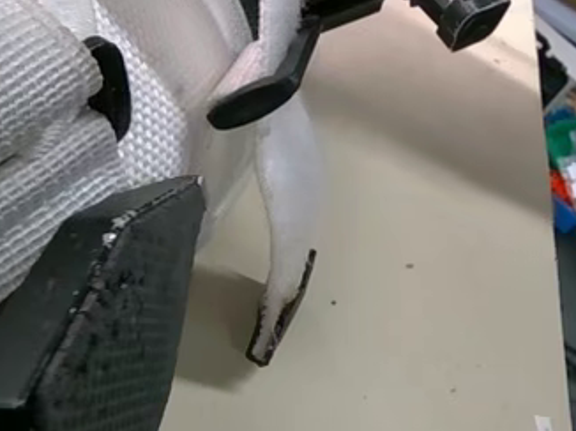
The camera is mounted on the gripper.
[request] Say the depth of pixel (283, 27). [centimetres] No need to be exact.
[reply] 12 cm, roughly.
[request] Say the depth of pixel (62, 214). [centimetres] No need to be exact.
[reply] 9 cm, roughly.
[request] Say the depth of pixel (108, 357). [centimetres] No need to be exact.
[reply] 7 cm, roughly.
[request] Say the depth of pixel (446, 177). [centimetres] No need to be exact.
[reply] 24 cm, roughly.
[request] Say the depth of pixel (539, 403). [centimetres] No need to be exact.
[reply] 20 cm, roughly.
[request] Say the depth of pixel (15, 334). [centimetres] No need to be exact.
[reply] 7 cm, roughly.
